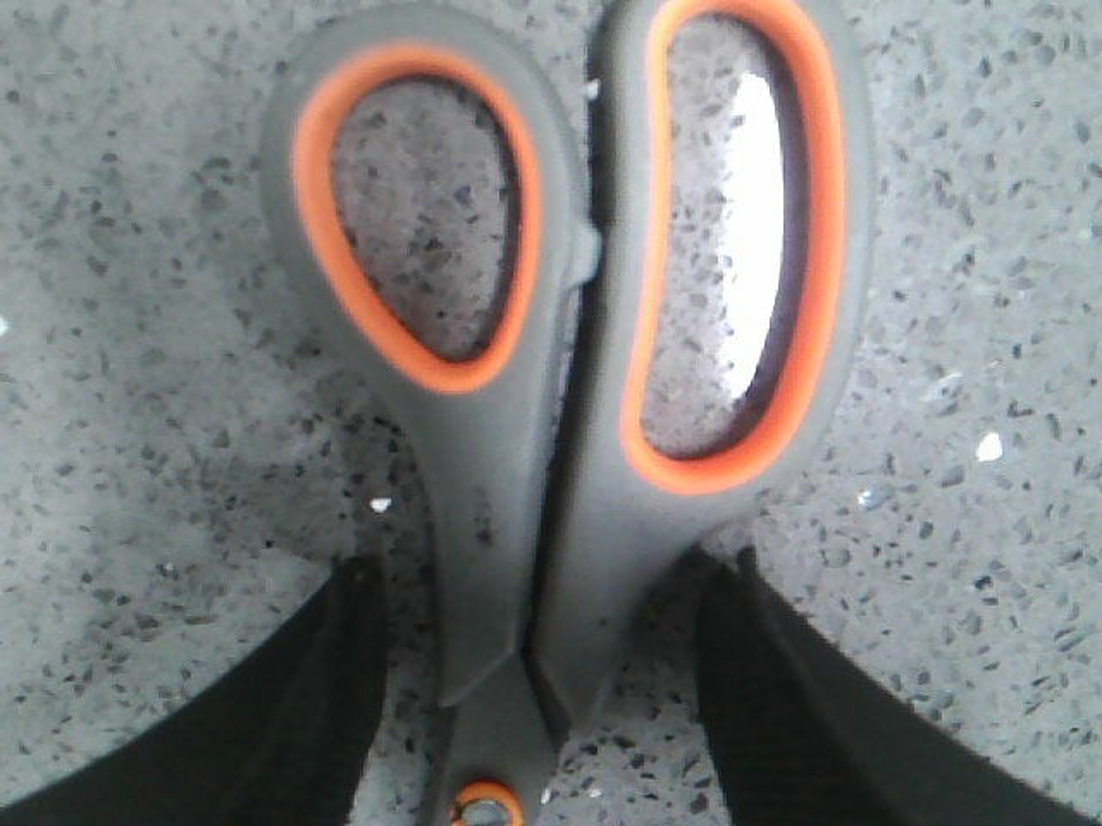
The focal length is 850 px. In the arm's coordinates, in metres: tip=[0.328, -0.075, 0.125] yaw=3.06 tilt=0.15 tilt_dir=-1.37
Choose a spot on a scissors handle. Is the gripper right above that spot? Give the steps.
Scissors handle: pixel (637, 506)
Going straight down, the gripper lands at: (549, 620)
Error right in the picture ~ 0.012 m
Error up in the picture ~ 0.017 m
Picture right, in the arm's axes = (cos(yaw), sin(yaw)) = (cos(3.06), sin(3.06)) = (-0.997, 0.082)
Picture up, in the arm's axes = (-sin(yaw), cos(yaw)) = (-0.082, -0.997)
Move = error right * picture right + error up * picture up = 0.012 * (-0.997, 0.082) + 0.017 * (-0.082, -0.997) = (-0.013, -0.016) m
New position = tip + move = (0.328, -0.075) + (-0.013, -0.016) = (0.315, -0.091) m
Length of the move = sqrt((-0.013)**2 + (-0.016)**2) = 0.021 m
Lined up (within 0.02 m)? 0.021 >= 0.02, so no
